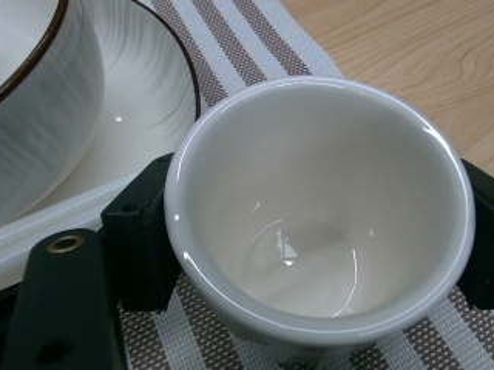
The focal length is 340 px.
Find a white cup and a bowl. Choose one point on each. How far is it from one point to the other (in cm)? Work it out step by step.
White cup: at (320, 205), depth ~ 12.1 cm
Bowl: at (27, 40), depth ~ 12.5 cm
Difference in the image plane ~ 12.6 cm
Depth difference = 12.5 - 12.1 = 0.4 cm
Total distance = sqrt(difference in the image plane**2 + depth difference**2) = sqrt(12.6**2 + 0.4**2) = 12.6 cm
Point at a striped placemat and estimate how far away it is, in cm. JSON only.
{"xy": [250, 47], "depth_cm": 19.0}
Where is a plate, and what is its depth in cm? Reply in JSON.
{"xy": [150, 111], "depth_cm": 15.4}
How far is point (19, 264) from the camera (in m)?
0.096
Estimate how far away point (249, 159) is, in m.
0.100
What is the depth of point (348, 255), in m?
0.119
